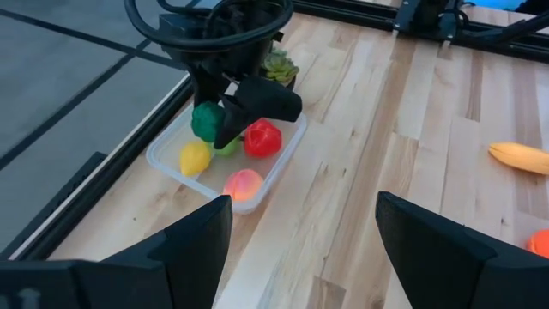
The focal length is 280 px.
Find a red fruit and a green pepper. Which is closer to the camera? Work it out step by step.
Red fruit: at (262, 134), depth ≈ 39.6 cm
Green pepper: at (208, 112), depth ≈ 32.1 cm
Compare the depths: 32.1 < 39.6
Closer to the camera: green pepper
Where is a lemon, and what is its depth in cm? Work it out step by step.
Pixel: (195, 157)
Edges: (193, 141), (197, 174)
Size in the image = √((197 - 193)² + (174 - 141)²) = 33 px
Actual size ≈ 4.7 cm
Depth = focal length · actual size / size in the image = 280 · 4.7 / 33 = 39.9 cm
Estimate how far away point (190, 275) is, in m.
0.070
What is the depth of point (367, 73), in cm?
54.7
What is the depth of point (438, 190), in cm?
39.6
